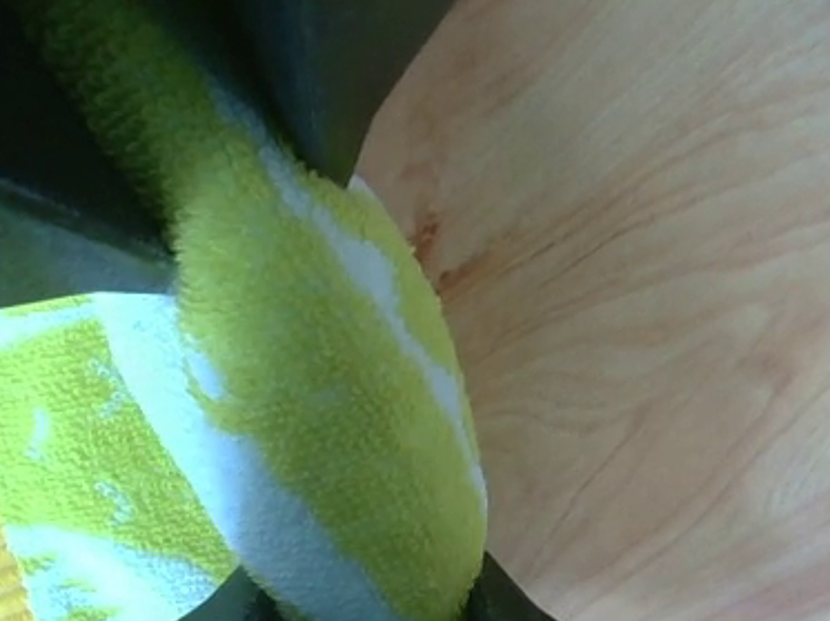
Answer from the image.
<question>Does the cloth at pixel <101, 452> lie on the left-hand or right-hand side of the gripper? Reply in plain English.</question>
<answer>Left, that's it.</answer>
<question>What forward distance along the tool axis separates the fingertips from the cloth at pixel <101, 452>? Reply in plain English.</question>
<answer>Around 0.009 metres forward.</answer>
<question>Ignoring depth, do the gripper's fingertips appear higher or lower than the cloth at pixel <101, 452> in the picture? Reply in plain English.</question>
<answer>In the picture, the gripper's fingertips appear lower than the cloth at pixel <101, 452>.</answer>
